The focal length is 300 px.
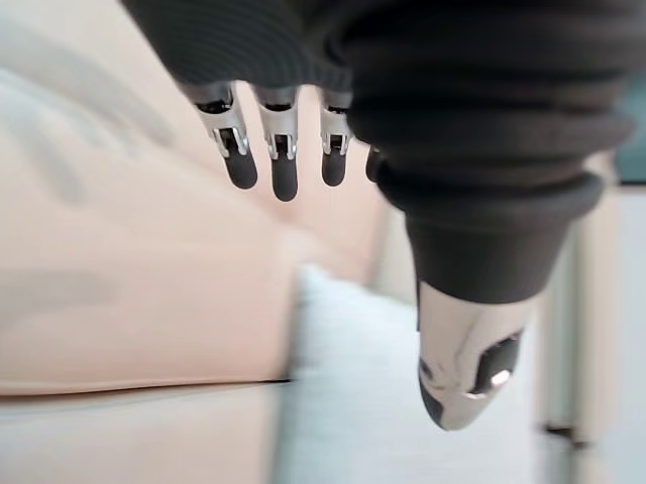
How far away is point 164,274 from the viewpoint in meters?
0.261

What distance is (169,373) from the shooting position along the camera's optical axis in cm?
27.8

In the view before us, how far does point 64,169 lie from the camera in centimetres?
19.7

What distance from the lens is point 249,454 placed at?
37.0 centimetres

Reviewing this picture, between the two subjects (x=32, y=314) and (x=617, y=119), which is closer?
(x=617, y=119)

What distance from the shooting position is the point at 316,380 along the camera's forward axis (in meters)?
0.359

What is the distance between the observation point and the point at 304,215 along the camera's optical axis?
416mm

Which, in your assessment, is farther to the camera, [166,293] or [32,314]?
[166,293]

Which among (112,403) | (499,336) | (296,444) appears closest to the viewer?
(499,336)

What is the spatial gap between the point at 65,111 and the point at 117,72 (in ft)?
0.153

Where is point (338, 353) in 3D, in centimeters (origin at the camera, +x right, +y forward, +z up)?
(0.9, 36.6, -12.5)

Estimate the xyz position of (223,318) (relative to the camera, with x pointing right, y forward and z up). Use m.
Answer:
(-0.112, 0.320, -0.073)

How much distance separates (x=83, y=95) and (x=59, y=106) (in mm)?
17

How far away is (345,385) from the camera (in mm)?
355

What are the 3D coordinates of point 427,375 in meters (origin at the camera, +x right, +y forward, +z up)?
(0.029, 0.091, -0.038)

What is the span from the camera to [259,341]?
1.209ft

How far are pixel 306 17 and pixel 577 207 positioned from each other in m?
0.058

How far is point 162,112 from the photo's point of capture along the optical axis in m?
0.244

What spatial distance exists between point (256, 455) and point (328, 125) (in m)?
0.402

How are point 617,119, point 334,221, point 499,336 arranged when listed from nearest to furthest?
point 617,119
point 499,336
point 334,221

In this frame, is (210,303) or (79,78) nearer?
(79,78)

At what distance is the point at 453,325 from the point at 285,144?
12.1 centimetres

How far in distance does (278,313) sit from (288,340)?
4.6cm
